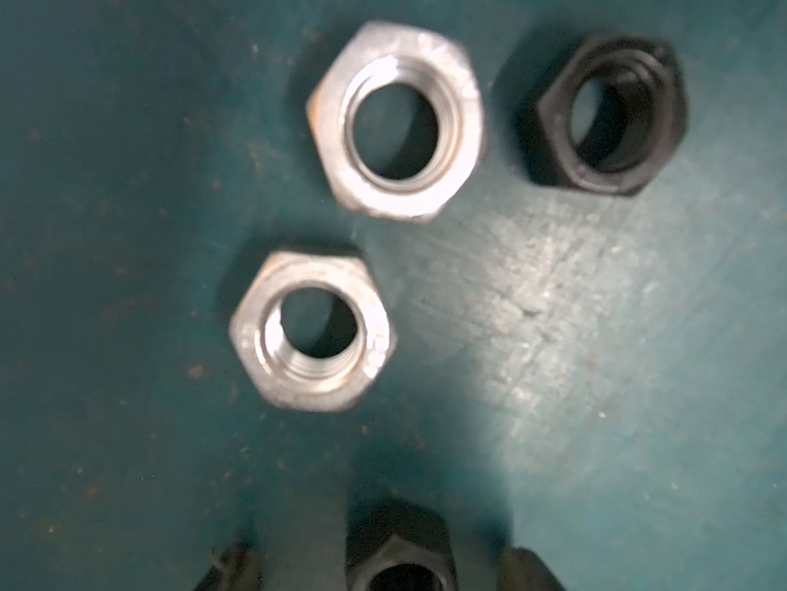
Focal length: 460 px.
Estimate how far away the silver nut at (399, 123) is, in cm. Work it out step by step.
Physical size ≈ 2.4 cm
Edges: (326, 74), (471, 172)
Apparent size = √((471 − 326)² + (172 − 74)²) = 175 px
Depth = focal length × physical size ÷ apparent size = 460 × 2.4 ÷ 175 = 6.3 cm
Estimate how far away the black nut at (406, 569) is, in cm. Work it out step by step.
Physical size ≈ 2.0 cm
Edges: (347, 579), (454, 562)
Apparent size = √((454 − 347)² + (579 − 562)²) = 108 px
Depth = focal length × physical size ÷ apparent size = 460 × 2.0 ÷ 108 = 8.5 cm
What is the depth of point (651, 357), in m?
0.086
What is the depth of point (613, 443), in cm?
9.0
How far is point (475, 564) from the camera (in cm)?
9.6
